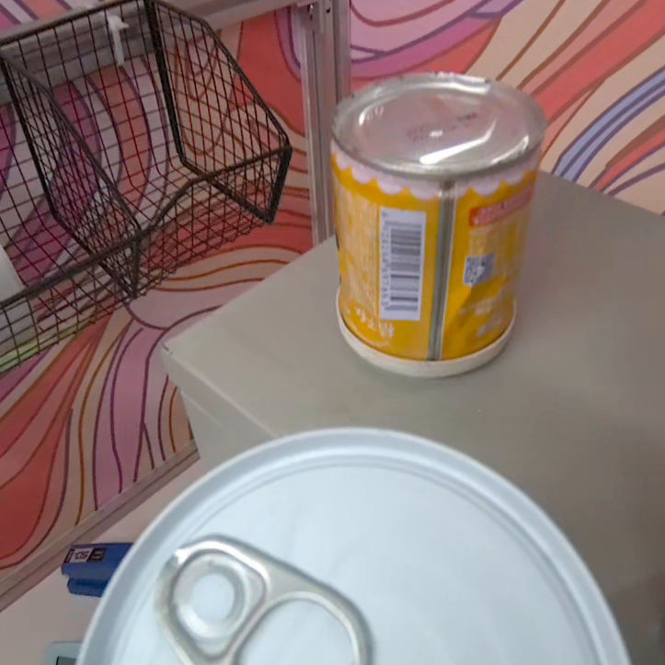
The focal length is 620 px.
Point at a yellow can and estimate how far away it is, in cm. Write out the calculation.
Pixel: (434, 138)
Opposite edges: (334, 208), (523, 239)
Size in pixels = √((523 − 334)² + (239 − 208)²) = 192 px
True size ≈ 5.9 cm
Distance from the camera = focal length × true size / size in pixels = 620 × 5.9 / 192 = 19.1 cm
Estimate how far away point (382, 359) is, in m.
0.219
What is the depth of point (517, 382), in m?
0.220
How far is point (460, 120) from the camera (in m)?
0.189
